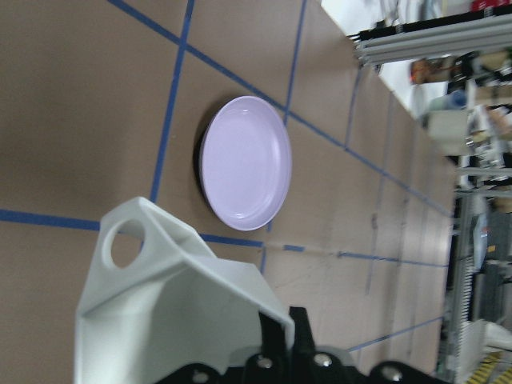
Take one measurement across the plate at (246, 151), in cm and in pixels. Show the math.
Actual size ≈ 19.5 cm
Opposite edges: (246, 96), (246, 230)
Size in pixels = 230 − 96 = 134 px
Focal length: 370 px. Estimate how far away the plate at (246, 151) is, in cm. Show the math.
Distance = focal length × actual size ÷ size in pixels = 370 × 19.5 ÷ 134 = 53.8 cm
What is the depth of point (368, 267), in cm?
99.9
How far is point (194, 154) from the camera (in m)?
0.489
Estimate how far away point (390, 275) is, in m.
1.147
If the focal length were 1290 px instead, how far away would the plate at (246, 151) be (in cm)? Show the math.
Distance = focal length × actual size ÷ size in pixels = 1290 × 19.5 ÷ 134 = 187.7 cm
